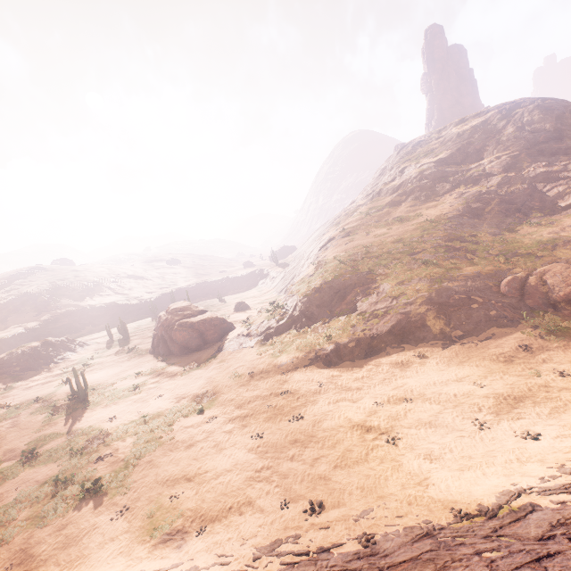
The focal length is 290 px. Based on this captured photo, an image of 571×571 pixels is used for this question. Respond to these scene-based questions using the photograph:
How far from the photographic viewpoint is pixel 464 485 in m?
9.01

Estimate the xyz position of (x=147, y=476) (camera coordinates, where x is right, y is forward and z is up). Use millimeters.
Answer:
(-6412, 13281, -8903)

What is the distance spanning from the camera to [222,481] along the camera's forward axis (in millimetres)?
11969

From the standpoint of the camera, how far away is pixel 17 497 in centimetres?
1377

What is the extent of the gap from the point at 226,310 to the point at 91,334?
1268 inches

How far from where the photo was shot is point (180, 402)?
65.0ft

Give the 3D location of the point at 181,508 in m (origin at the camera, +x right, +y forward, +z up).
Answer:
(-4.04, 11.10, -8.66)

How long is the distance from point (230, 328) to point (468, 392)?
22.8 metres

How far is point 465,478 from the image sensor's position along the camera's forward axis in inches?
368

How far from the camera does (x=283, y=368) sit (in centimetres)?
2022

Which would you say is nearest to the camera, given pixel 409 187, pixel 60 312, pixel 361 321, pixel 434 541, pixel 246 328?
pixel 434 541

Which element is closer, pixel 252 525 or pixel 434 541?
pixel 434 541

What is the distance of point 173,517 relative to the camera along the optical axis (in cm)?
1073

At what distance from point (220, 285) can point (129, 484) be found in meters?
64.1

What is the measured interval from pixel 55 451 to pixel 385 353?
70.3 ft

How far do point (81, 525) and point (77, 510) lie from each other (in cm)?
117

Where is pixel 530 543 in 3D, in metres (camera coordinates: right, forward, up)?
(5.03, 5.86, -5.30)

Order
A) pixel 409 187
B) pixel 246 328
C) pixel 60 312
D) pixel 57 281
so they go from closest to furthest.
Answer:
pixel 246 328, pixel 409 187, pixel 60 312, pixel 57 281

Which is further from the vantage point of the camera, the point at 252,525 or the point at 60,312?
the point at 60,312

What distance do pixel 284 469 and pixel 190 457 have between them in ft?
16.8

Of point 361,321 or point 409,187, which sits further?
point 409,187

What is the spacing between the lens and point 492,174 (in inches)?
1503

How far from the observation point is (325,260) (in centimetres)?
3222
